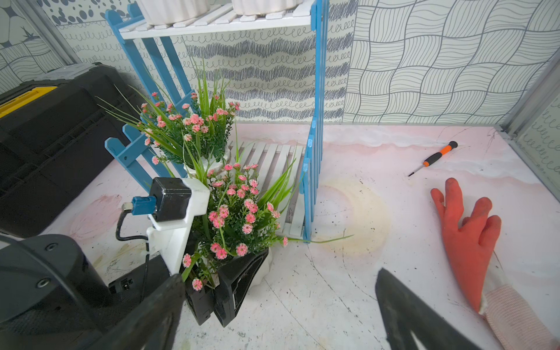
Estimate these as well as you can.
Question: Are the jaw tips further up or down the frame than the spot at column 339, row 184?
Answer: down

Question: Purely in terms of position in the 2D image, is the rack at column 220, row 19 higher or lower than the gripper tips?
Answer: higher

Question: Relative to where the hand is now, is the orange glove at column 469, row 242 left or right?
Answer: right

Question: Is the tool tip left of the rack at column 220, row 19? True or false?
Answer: false

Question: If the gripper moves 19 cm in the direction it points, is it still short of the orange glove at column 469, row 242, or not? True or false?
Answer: false

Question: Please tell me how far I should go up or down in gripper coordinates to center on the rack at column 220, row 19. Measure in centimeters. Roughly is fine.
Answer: 13 up

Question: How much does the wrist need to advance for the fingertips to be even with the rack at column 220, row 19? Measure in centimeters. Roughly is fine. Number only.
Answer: 22

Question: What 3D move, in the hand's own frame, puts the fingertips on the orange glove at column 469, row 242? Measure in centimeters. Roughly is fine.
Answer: 27 right, 12 down and 15 forward

